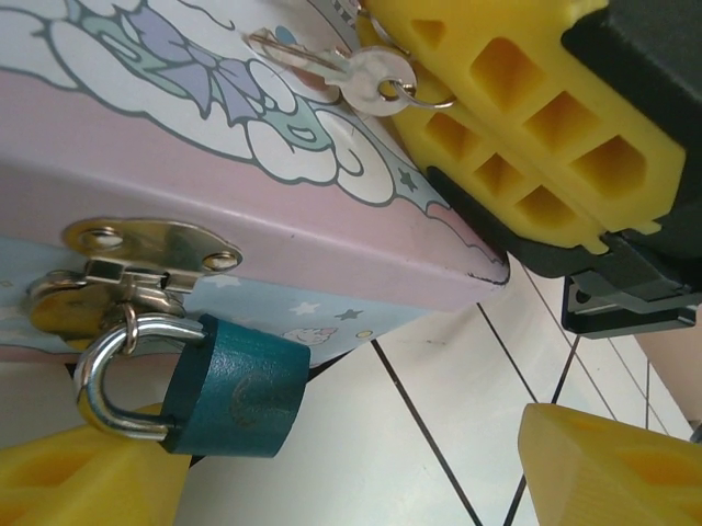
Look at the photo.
**Question:** Which half of the photo should I crop off to remove the padlock, left or right?
**Answer:** left

**Question:** Which way should I push the brass hasp to get it closer to the key at column 329, row 68: right or left, from the camera's view?
**Answer:** right

**Question:** For someone facing the camera, would it be right to tell them the brass hasp is on their right compared to the key at column 329, row 68?
**Answer:** yes

**Question:** Which way should the padlock slide to get farther from the centre of the photo, right or left?
**Answer:** left

